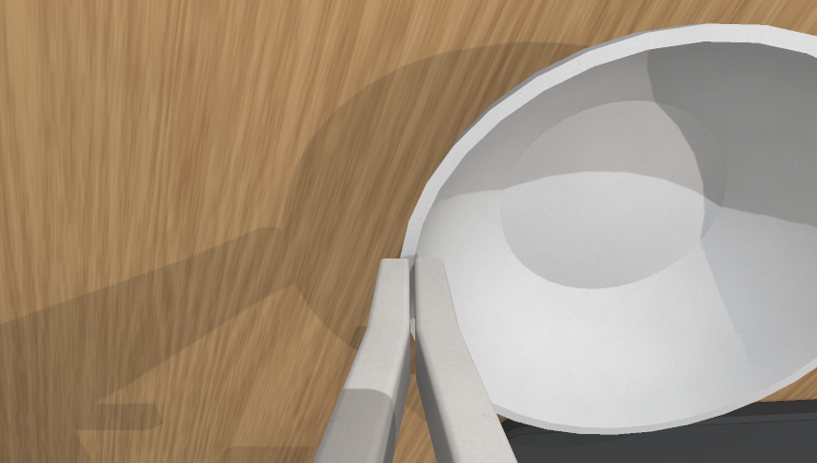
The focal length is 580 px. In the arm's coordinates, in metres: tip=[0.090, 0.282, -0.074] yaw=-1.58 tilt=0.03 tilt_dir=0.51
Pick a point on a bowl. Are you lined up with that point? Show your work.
Bowl: at (636, 231)
Where the gripper would land: (412, 280)
Gap right in the image: about 0.062 m
Gap up in the image: about -0.009 m (measured parallel to the ground, though from here the point appears above the landing spot)
Image right, in the arm's axes = (cos(yaw), sin(yaw)) = (cos(-1.58), sin(-1.58)) = (-0.009, -1.000)
Image up, in the arm's axes = (-sin(yaw), cos(yaw)) = (1.000, -0.009)
Move = gap right * image right + gap up * image up = 0.062 * (-0.009, -1.000) + (-0.009) * (1.000, -0.009) = (-0.010, -0.062) m
Target = tip + move = (0.090, 0.282) + (-0.010, -0.062) = (0.080, 0.220) m
Length of the move = sqrt((-0.010)^2 + (-0.062)^2) = 0.063 m
Lined up (within 0.02 m)? 0.063 >= 0.02, so no
